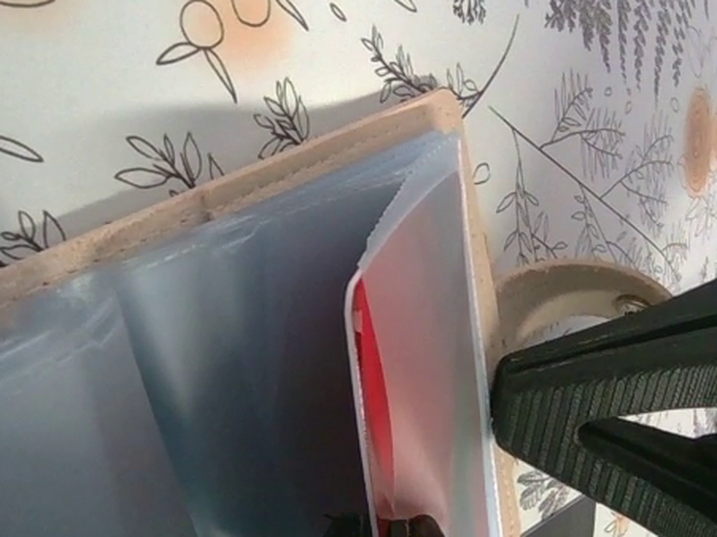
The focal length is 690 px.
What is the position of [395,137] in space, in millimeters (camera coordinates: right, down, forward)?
(6, -21, 115)

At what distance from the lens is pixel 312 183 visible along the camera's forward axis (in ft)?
0.323

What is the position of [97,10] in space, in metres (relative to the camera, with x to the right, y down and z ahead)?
(-0.027, -0.027, 0.074)

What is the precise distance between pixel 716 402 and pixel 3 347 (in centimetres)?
11.3

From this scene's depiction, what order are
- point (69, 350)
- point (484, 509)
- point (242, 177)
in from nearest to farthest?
point (69, 350), point (242, 177), point (484, 509)

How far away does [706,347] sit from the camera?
0.396 feet

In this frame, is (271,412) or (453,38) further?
(453,38)

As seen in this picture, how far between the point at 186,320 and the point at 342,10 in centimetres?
5.2

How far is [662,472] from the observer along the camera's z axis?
0.440 ft

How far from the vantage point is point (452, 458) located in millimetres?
120

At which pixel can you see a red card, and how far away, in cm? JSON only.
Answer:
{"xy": [368, 385], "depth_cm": 9.2}

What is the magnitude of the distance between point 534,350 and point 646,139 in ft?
0.364

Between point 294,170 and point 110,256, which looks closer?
point 110,256

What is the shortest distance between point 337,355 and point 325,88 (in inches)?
1.54

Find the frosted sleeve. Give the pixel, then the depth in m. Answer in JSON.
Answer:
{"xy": [221, 337], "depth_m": 0.085}

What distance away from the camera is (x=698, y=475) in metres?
0.140

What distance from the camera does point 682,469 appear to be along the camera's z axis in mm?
139

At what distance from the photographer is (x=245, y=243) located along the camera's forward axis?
0.088m

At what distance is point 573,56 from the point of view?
0.549 ft
